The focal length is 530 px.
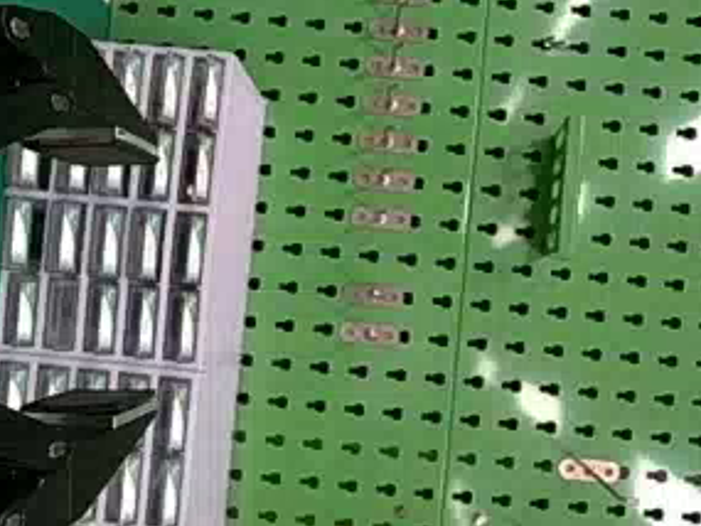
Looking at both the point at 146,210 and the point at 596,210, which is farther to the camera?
the point at 596,210

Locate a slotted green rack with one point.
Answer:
(562, 192)

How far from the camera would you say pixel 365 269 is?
80.8 centimetres

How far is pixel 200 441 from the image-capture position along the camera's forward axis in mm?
645

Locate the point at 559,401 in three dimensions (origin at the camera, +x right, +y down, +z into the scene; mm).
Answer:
(320, 213, 785)

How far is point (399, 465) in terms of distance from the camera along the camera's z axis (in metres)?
0.784

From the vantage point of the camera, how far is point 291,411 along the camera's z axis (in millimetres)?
812

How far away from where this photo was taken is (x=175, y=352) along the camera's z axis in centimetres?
62.0

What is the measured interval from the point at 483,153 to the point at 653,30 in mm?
329

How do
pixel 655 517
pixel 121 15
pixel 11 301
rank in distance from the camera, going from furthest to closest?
pixel 121 15 > pixel 655 517 > pixel 11 301

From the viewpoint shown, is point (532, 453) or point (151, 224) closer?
point (151, 224)

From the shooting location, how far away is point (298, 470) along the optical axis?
80.4 centimetres

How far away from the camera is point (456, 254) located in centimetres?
79.8

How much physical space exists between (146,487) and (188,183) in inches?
13.78

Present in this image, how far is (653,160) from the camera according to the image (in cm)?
79.0

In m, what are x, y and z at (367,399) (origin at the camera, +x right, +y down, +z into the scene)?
(0.027, 0.207, 0.800)

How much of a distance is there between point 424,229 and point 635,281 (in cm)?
34.4

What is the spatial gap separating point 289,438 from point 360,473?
12.0cm
